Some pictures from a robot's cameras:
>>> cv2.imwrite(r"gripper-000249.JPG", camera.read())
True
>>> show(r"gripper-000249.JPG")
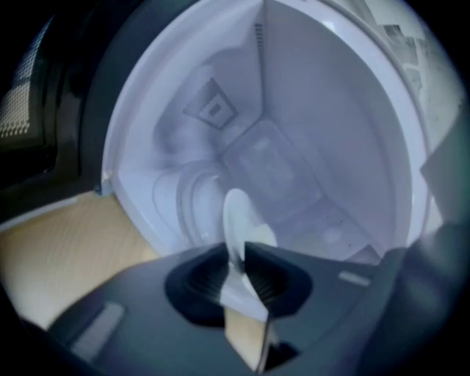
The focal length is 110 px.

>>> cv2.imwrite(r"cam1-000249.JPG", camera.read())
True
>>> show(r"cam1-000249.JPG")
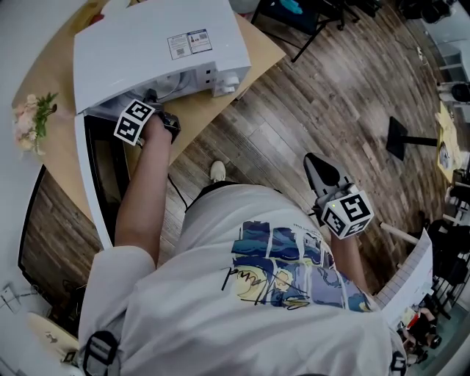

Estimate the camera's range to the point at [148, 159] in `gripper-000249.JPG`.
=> Approximately 3.4 inches.
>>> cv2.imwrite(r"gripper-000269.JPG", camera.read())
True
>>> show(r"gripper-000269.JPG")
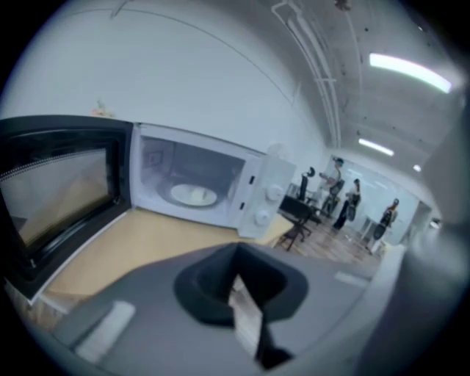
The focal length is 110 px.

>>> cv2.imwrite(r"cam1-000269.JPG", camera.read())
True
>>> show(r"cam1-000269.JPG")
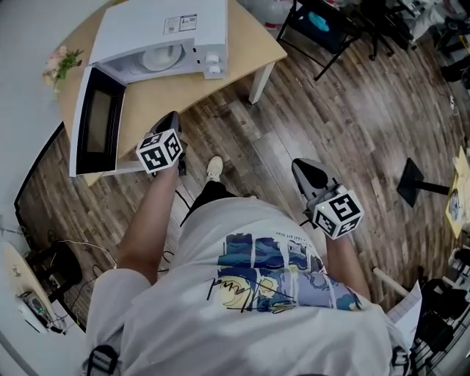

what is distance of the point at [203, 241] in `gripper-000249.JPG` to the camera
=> Approximately 4.0 inches.
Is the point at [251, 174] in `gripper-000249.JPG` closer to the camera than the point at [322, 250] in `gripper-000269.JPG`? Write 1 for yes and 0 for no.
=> 1
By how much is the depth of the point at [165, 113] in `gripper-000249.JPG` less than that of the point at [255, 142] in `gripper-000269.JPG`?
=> 52.9 inches.
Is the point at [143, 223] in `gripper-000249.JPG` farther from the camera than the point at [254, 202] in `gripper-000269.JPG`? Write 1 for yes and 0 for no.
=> 0
